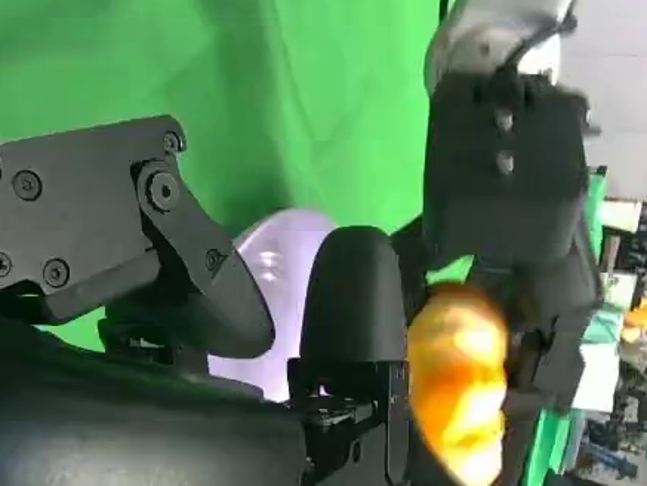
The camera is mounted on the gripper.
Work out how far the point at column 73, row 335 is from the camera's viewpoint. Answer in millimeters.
222

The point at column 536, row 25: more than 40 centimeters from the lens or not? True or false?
False

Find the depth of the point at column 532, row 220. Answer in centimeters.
20.2

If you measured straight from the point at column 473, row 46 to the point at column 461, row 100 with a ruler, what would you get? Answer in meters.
0.031

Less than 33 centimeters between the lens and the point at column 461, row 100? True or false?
True

